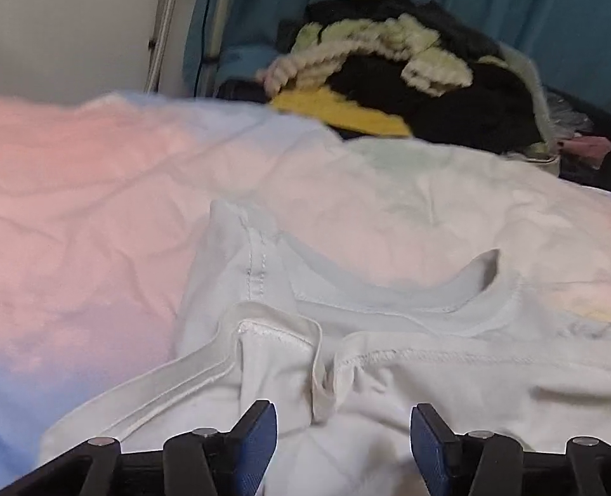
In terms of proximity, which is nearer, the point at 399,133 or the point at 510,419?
the point at 510,419

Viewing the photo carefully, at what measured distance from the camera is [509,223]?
0.450m

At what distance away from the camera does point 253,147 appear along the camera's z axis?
415mm

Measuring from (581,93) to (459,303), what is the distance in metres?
1.643

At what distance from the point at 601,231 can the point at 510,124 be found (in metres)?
0.652

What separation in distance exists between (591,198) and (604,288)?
20.5 centimetres

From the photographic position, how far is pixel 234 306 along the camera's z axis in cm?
18.7

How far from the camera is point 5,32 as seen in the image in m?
1.228

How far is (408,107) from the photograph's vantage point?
3.451 feet

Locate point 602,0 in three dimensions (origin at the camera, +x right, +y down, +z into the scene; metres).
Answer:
(1.010, -0.913, 1.269)

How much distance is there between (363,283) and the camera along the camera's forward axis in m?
0.303

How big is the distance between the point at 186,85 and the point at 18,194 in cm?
96.4

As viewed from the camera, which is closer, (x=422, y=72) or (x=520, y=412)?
(x=520, y=412)

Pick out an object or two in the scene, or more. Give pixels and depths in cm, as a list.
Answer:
- white shirt (412, 377): 17.8 cm
- pastel duvet (0, 205): 28.0 cm

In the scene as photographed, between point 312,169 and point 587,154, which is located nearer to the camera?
point 312,169

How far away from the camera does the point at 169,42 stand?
1194 millimetres

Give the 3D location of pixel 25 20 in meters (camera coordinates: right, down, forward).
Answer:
(-0.916, -0.762, 1.224)

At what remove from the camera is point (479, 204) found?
18.22 inches
